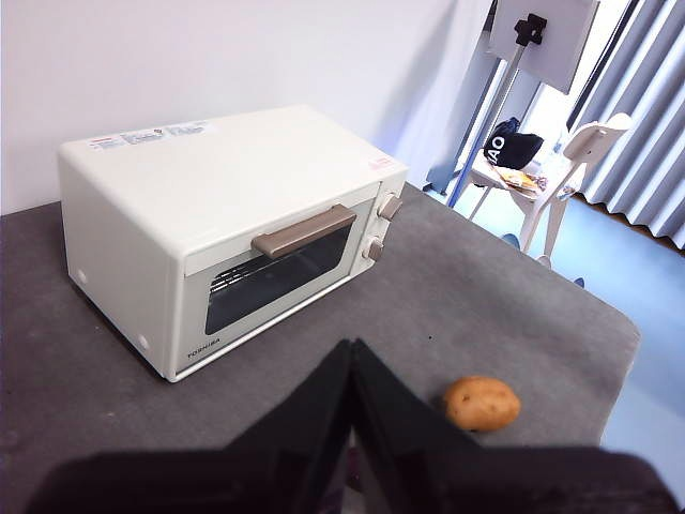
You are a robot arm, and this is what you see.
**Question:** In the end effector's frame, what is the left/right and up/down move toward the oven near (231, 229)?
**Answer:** 0.110 m to the left, 0.060 m down

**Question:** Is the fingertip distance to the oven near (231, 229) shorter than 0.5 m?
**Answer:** yep

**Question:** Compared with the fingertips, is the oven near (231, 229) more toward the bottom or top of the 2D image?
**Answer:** top

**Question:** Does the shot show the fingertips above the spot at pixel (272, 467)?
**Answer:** yep

